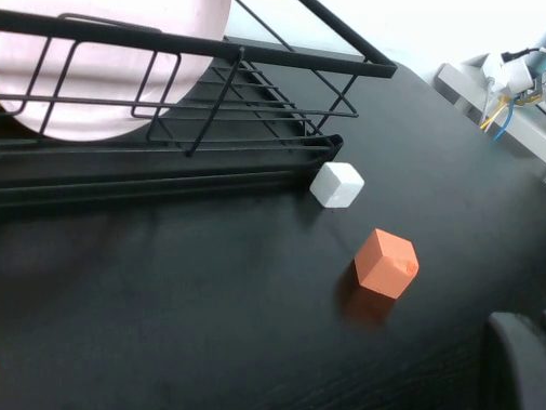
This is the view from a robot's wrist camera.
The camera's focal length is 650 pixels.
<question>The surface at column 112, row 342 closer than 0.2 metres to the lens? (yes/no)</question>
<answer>No</answer>
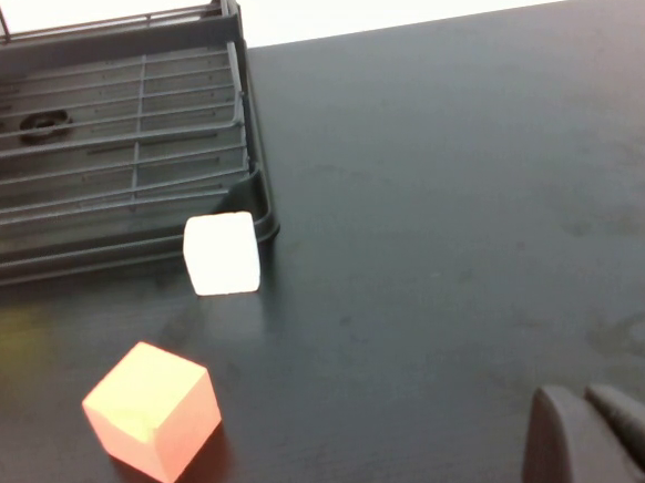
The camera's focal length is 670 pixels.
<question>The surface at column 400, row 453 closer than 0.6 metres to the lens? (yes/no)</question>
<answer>Yes</answer>
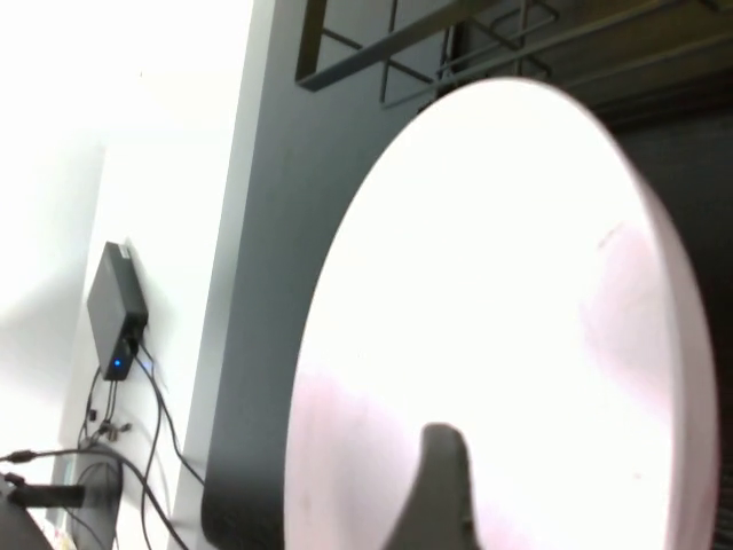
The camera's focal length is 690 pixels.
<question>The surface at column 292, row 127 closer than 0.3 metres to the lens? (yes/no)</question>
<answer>No</answer>
